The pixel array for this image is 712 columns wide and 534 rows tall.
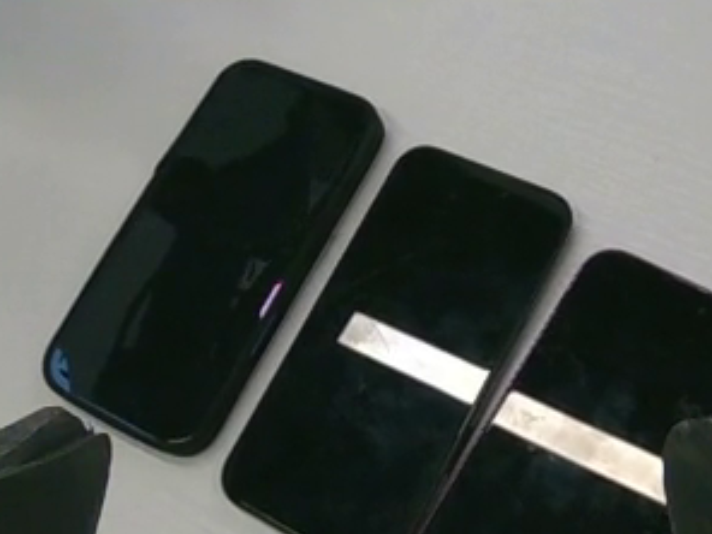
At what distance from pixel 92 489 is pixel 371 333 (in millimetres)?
220

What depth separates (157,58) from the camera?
1.459 feet

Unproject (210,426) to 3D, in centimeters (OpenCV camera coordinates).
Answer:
(-5.1, 5.6, 36.5)

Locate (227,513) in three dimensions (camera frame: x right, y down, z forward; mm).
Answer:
(-44, 85, 357)

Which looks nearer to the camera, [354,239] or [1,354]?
[354,239]

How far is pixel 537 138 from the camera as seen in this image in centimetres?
38.4

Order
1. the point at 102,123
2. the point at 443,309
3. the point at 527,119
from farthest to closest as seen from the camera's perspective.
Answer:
1. the point at 102,123
2. the point at 527,119
3. the point at 443,309

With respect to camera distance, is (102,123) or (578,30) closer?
(578,30)

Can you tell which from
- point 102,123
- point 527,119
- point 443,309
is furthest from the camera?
point 102,123

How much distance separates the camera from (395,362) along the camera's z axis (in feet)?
1.17

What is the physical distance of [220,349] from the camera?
37.4cm

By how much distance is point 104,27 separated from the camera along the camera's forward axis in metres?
0.46

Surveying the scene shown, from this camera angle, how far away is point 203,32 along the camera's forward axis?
1.455ft

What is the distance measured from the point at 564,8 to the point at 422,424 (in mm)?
174

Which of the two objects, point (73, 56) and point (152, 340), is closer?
point (152, 340)

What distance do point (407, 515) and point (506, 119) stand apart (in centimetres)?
15.3

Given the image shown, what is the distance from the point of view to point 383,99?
0.41m

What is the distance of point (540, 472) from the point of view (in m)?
0.33

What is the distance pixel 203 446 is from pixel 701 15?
0.24 metres

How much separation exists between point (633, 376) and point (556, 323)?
31 mm

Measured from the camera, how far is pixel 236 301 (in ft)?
1.24

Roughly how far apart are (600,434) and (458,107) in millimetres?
139

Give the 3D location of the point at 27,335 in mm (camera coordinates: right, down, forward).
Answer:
(-127, 27, 407)
